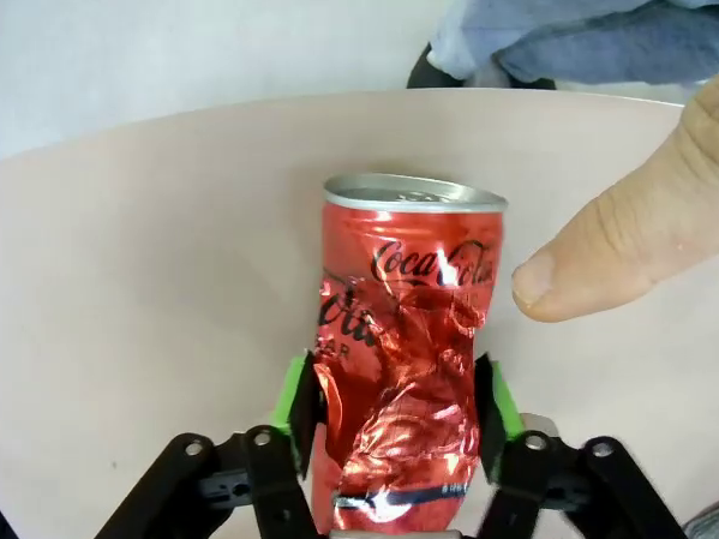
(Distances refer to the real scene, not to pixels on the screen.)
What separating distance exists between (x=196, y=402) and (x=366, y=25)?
32.96 inches

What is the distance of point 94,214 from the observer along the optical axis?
142 millimetres

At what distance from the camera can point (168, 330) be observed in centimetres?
15.5

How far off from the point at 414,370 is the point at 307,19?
0.862m

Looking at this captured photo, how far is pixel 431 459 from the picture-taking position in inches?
4.58

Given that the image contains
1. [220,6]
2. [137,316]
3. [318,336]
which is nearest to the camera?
[318,336]

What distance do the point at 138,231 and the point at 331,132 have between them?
0.078 m

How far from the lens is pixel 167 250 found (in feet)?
0.481

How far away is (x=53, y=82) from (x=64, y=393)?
97.0 cm

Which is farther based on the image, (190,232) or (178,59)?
(178,59)

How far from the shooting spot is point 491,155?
5.59 inches

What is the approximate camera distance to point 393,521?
0.381 ft

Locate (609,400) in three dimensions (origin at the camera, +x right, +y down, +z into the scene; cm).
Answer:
(11.4, 6.0, 17.2)

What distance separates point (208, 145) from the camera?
138 mm

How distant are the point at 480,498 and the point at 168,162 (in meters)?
0.196

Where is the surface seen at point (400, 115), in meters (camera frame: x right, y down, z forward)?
(0.013, -0.051, 0.138)

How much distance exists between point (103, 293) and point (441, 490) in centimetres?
14.0

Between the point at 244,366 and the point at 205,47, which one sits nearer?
the point at 244,366

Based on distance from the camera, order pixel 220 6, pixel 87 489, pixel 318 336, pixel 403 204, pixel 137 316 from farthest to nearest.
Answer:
pixel 220 6 > pixel 87 489 > pixel 137 316 > pixel 318 336 > pixel 403 204

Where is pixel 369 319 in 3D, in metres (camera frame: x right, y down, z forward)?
(0.003, 0.013, 0.115)

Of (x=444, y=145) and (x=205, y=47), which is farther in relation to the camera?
(x=205, y=47)

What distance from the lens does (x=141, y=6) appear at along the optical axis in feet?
2.439

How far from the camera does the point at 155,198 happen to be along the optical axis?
14.2cm
